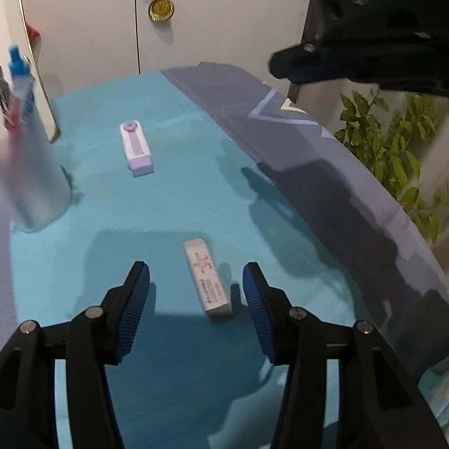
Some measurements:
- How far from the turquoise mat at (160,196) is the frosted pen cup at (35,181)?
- Around 106 millimetres.
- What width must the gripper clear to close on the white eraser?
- Probably around 16 millimetres.
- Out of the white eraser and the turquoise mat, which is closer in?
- Should be the white eraser.
